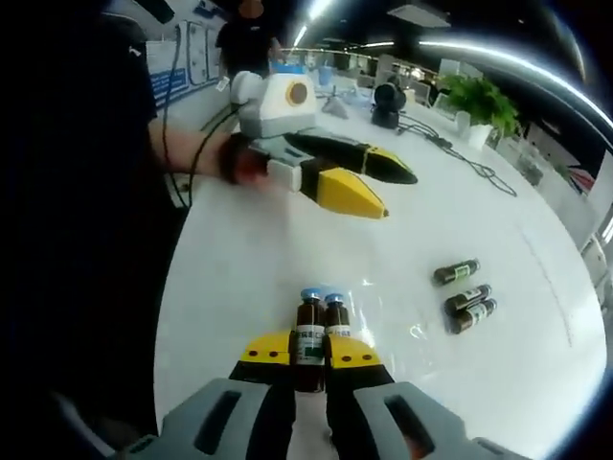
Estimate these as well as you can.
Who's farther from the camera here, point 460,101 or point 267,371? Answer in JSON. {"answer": "point 460,101"}
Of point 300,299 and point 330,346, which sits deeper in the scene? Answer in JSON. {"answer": "point 300,299"}
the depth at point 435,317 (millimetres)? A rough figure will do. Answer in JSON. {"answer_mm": 151}
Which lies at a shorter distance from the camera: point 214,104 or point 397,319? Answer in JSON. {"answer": "point 397,319"}
